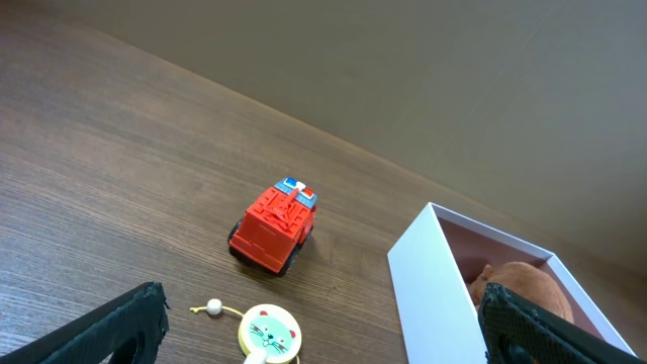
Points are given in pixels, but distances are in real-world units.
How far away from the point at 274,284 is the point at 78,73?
0.385 metres

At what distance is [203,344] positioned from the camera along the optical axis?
0.235 metres

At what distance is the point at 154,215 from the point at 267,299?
13.1cm

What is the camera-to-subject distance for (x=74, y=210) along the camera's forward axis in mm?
271

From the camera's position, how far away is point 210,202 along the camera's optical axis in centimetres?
35.0

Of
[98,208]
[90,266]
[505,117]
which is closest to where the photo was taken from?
[90,266]

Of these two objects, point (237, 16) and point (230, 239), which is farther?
point (237, 16)

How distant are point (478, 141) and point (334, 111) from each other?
279 mm

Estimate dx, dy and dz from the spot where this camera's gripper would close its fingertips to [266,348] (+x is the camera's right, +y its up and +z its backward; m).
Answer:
(-0.042, -0.090, -0.149)

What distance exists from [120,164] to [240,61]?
305 mm

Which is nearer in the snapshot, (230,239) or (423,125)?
(230,239)

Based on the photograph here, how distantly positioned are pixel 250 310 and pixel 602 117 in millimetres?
674

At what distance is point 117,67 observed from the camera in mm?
480

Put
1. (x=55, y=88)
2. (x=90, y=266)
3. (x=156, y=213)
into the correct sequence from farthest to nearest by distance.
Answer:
(x=55, y=88) → (x=156, y=213) → (x=90, y=266)

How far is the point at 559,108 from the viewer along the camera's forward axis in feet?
1.884

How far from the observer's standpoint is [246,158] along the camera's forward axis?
44.4 cm

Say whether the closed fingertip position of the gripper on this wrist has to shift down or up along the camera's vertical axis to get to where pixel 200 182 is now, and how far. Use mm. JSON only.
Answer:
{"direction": "up", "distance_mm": 34}

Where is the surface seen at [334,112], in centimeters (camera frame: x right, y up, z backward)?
(1.8, 12.9, -60.5)

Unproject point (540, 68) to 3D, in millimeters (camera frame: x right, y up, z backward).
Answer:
(360, 191, -541)

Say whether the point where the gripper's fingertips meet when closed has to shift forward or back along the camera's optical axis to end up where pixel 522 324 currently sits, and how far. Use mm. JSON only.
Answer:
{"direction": "back", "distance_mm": 20}

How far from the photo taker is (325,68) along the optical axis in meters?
0.563

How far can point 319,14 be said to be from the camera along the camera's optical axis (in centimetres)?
51.7

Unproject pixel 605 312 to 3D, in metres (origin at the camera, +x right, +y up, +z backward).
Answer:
(0.470, -0.218, -0.544)

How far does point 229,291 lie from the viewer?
276mm

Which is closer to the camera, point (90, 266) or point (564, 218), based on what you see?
point (90, 266)

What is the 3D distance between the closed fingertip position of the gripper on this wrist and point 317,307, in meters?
0.224

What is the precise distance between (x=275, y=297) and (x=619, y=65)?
64.8 centimetres
